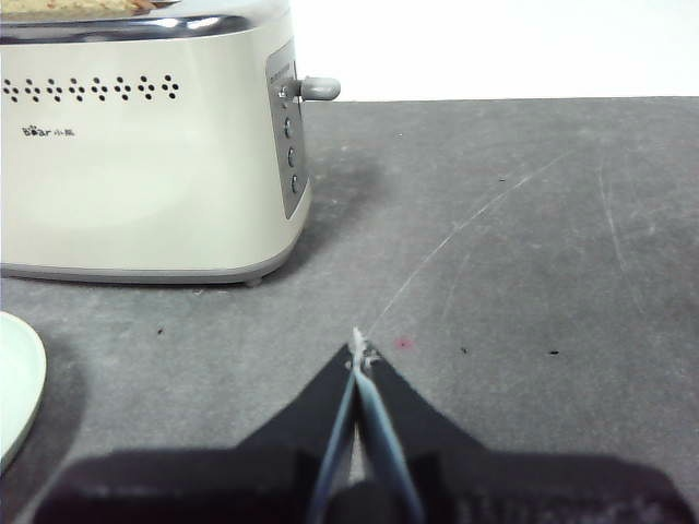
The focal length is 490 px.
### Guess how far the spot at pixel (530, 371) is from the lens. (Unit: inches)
11.0in

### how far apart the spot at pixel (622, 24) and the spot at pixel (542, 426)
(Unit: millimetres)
598mm

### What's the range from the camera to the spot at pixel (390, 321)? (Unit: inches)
12.6in

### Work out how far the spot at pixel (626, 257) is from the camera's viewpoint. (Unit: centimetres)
37.0cm

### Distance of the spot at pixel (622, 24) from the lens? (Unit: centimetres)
63.4cm

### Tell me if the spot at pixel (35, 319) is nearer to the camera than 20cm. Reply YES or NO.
NO

